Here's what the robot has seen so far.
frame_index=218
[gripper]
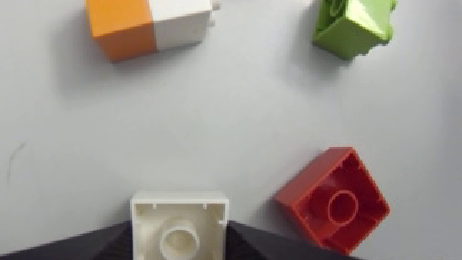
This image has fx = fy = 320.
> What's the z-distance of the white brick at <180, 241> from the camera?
The depth is 0.101m.
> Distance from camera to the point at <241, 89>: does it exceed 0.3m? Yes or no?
no
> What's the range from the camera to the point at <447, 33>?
Roughly 0.151m from the viewpoint.
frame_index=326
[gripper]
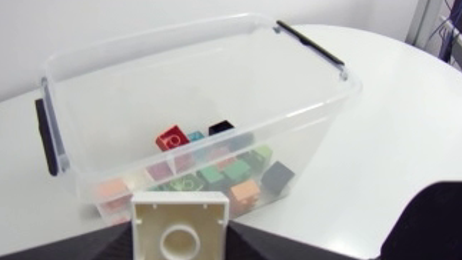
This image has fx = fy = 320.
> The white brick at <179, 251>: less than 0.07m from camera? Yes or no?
no
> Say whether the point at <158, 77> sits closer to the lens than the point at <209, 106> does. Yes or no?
yes
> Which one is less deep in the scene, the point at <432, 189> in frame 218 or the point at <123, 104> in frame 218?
The point at <123, 104> in frame 218, I think.
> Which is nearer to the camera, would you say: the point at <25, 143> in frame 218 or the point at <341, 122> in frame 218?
The point at <25, 143> in frame 218 is nearer the lens.
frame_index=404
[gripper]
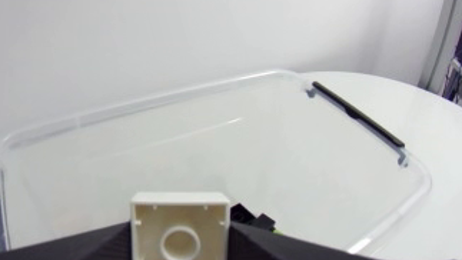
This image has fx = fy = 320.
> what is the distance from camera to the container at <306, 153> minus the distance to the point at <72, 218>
About 0.072m further away.
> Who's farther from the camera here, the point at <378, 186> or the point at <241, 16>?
I think the point at <241, 16>.
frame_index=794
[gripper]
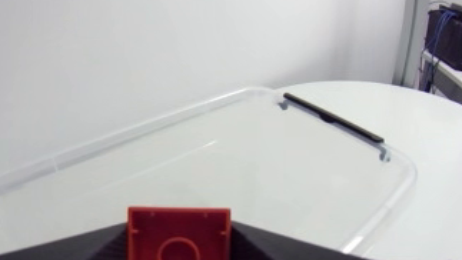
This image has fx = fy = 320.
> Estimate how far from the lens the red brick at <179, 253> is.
Estimated at 0.090m.
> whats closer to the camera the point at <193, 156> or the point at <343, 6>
The point at <193, 156>, by the look of it.
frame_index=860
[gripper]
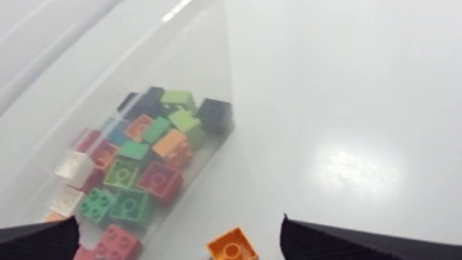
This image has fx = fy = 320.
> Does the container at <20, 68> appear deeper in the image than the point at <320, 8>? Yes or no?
no
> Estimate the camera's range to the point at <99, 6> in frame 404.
0.421m from the camera.
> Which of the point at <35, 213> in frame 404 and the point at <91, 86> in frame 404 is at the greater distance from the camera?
The point at <91, 86> in frame 404 is further.
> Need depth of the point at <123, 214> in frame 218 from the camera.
0.118m, roughly.
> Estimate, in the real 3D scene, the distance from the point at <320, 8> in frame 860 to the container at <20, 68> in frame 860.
~0.441m
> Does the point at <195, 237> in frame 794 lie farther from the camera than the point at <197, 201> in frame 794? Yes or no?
no
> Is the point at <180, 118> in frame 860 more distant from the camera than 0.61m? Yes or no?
no
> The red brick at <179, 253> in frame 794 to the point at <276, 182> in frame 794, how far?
Around 0.253m, point to point.
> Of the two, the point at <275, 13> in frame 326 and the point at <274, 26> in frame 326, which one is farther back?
That would be the point at <275, 13> in frame 326.
